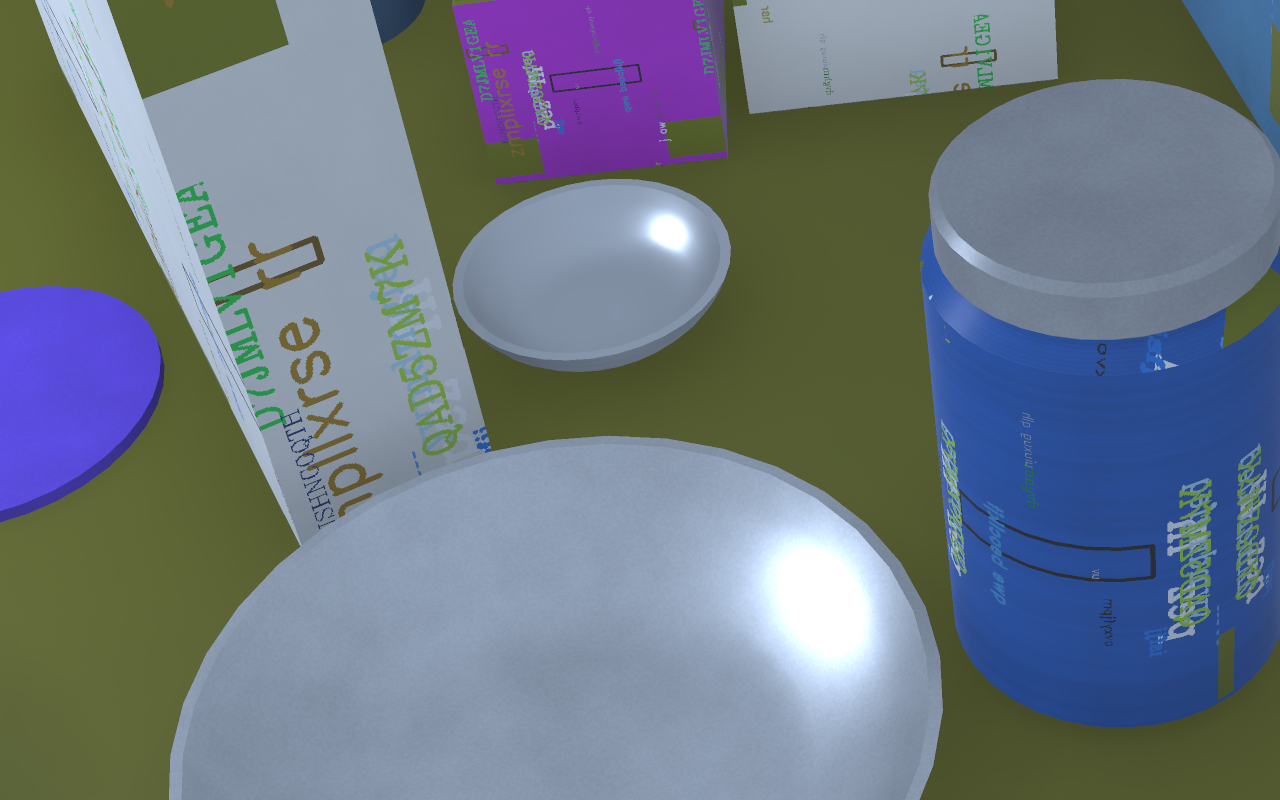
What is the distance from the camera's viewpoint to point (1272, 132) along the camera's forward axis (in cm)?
70.4

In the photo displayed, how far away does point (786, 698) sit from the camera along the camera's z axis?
1.879 feet

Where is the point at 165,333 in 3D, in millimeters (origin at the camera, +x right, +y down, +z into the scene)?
(-144, -20, 724)

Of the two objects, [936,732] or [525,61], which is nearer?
[936,732]

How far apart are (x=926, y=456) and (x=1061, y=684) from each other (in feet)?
0.339

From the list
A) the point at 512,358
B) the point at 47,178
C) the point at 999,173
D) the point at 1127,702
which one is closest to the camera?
the point at 999,173

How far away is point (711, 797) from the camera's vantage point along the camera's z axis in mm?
558

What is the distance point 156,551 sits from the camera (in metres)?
0.654

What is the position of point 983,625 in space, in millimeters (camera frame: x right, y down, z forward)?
(80, 52, 555)

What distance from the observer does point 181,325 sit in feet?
2.382

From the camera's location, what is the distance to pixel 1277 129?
69.9 centimetres

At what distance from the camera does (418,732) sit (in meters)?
0.586

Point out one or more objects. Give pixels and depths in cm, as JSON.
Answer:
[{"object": "bowl", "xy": [592, 274], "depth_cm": 70.7}]

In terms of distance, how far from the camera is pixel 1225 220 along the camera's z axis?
0.477 metres

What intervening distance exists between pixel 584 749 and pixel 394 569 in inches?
2.82

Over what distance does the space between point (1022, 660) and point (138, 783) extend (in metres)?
0.220

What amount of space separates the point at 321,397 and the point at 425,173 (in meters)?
0.168

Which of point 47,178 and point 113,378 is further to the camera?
point 47,178
